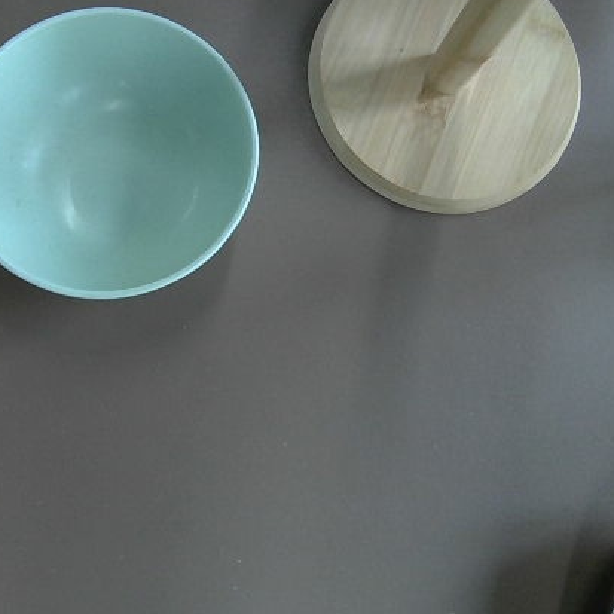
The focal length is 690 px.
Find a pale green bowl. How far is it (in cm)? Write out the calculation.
Position in the image: (104, 139)
Opposite edges: (104, 9), (104, 298)
Apparent size = 298 - 9 = 289 px
Real size ≈ 13.3 cm
Depth = focal length * real size / apparent size = 690 * 13.3 / 289 = 31.8 cm
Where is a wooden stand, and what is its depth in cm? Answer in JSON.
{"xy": [445, 82], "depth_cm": 35.7}
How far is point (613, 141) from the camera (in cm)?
38.4
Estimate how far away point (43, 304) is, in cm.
34.6
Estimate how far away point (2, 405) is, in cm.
33.6
